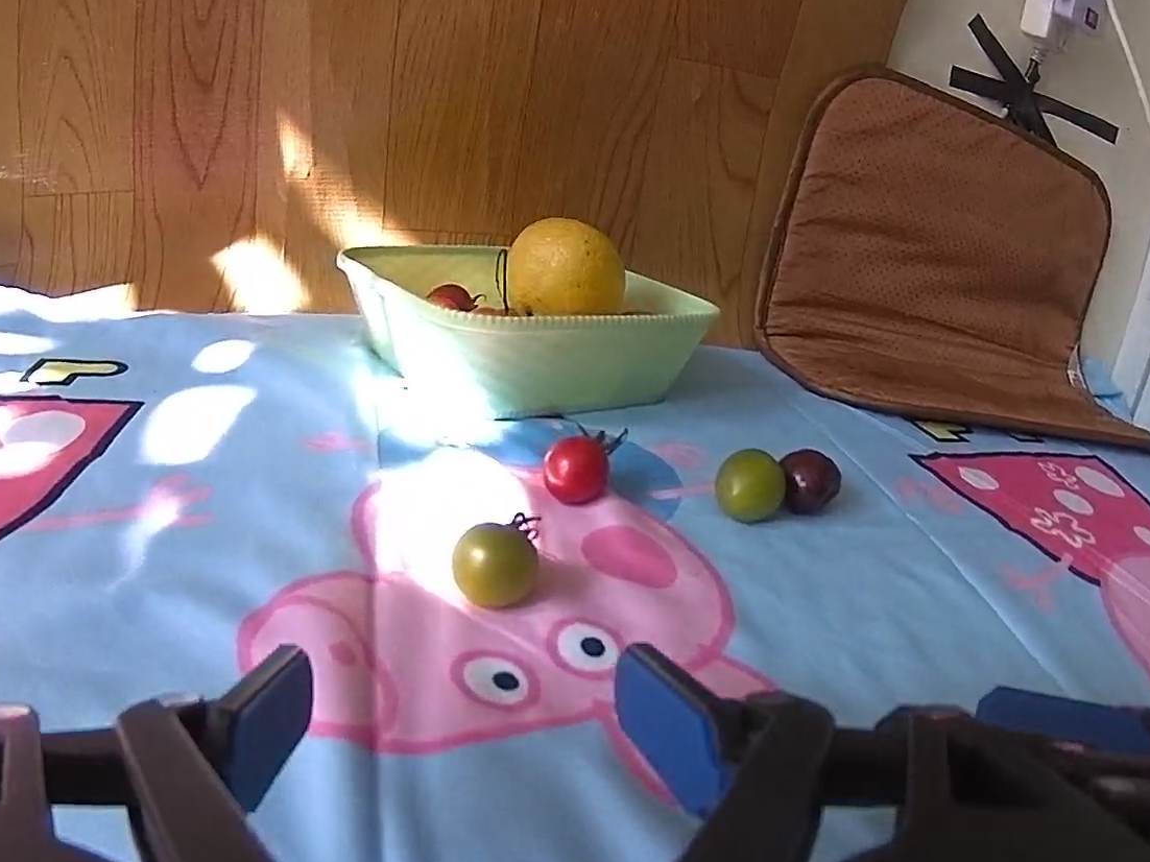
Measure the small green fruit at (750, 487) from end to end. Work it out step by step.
Physical size: about 2.9 cm
Opposite edges: (750, 449), (750, 522)
Size in pixels = 522 - 449 = 73 px
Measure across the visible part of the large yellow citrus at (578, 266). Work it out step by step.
Physical size: about 6.2 cm
Opposite edges: (505, 266), (623, 266)
Size in pixels = 623 - 505 = 118 px
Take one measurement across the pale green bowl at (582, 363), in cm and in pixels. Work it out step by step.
Physical size: about 17.4 cm
Opposite edges: (358, 306), (683, 368)
Size in pixels = sqrt((683 - 358)^2 + (368 - 306)^2) = 331 px
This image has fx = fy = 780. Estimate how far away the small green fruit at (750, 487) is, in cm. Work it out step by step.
Distance = focal length * physical size / size in pixels = 780 * 2.9 / 73 = 31.0 cm
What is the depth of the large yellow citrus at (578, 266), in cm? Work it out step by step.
Distance = focal length * physical size / size in pixels = 780 * 6.2 / 118 = 41.0 cm
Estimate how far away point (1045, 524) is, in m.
0.326
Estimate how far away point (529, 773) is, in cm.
18.4
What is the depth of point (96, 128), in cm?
45.3
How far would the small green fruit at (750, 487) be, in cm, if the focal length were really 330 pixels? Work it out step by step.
Distance = focal length * physical size / size in pixels = 330 * 2.9 / 73 = 13.1 cm
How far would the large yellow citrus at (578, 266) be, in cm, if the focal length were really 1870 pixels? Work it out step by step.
Distance = focal length * physical size / size in pixels = 1870 * 6.2 / 118 = 98.3 cm
